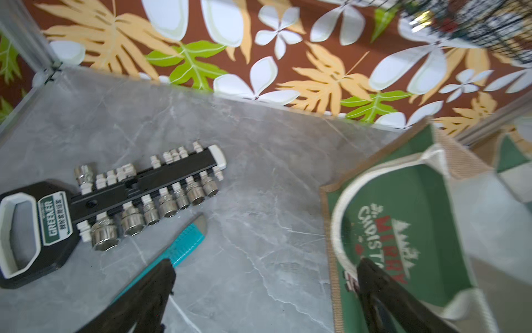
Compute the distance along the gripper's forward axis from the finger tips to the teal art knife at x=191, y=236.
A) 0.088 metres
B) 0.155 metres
B
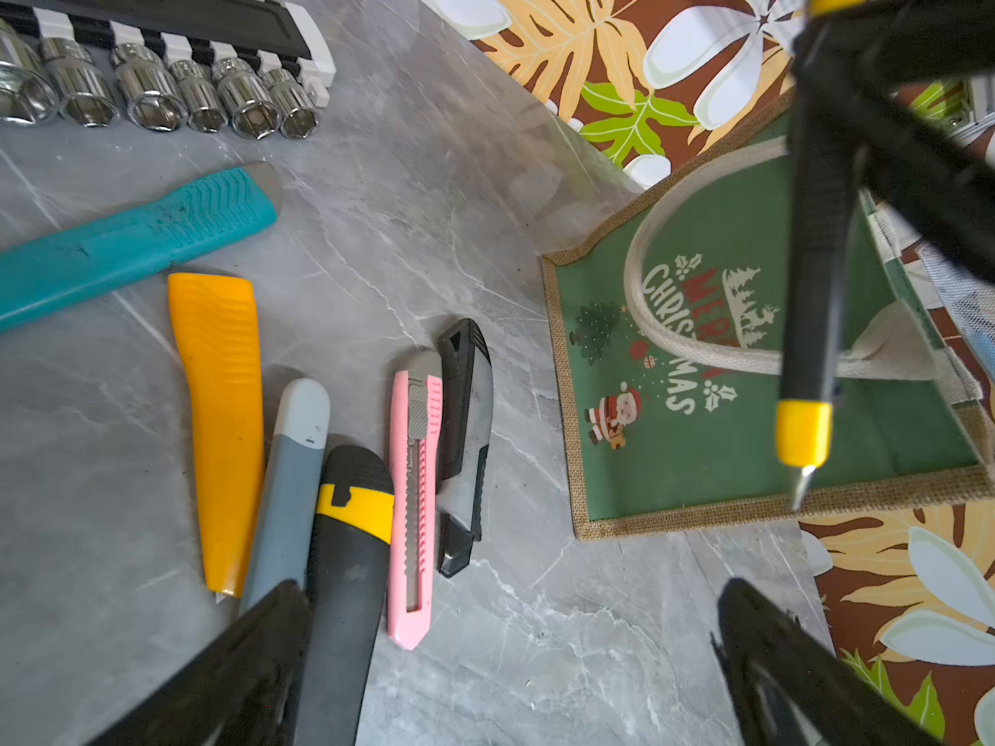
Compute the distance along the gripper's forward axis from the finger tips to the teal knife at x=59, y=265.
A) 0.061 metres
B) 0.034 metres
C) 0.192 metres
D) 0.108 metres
D
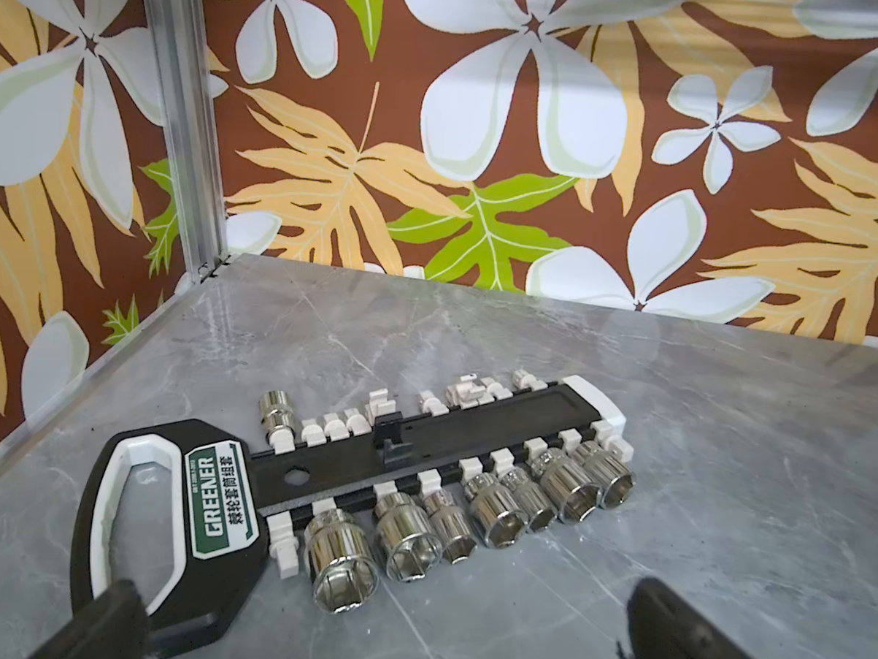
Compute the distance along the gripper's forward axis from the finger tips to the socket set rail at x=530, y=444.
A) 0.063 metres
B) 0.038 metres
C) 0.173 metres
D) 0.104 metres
C
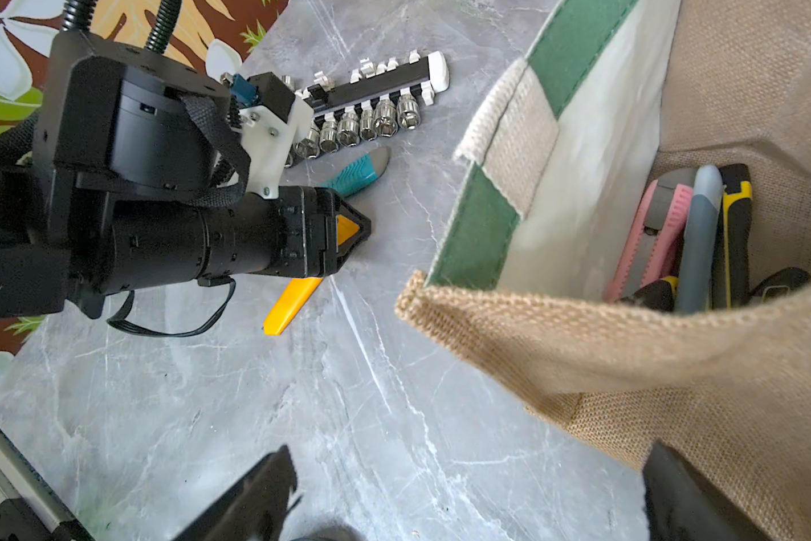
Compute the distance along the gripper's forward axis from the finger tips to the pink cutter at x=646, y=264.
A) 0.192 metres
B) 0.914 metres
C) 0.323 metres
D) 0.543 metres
A
